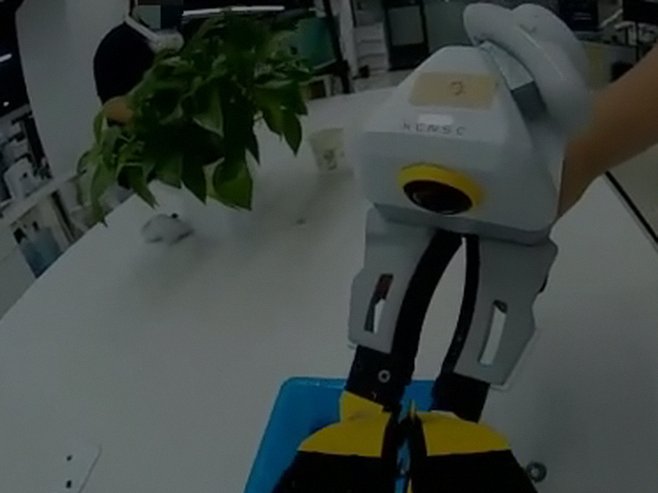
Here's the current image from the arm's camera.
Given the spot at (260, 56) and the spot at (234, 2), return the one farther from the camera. Comparing the spot at (260, 56) with the spot at (234, 2), the object at greater depth is the spot at (234, 2).
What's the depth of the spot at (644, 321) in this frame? The depth of the spot at (644, 321) is 24.4 centimeters.
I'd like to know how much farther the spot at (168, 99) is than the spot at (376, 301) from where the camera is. With the spot at (376, 301) set to zero depth, the spot at (168, 99) sits at 29.0 centimeters.
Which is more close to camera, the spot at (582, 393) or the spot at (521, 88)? Of the spot at (582, 393) and the spot at (521, 88), the shallower in depth is the spot at (521, 88).
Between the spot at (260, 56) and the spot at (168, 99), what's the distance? The distance separating the spot at (260, 56) and the spot at (168, 99) is roughly 13.9 centimeters.
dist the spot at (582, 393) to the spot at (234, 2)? From the spot at (582, 393) to the spot at (234, 2) it is 602.6 centimeters.
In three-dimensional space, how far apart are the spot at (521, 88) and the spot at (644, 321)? The spot at (521, 88) and the spot at (644, 321) are 29.5 centimeters apart.
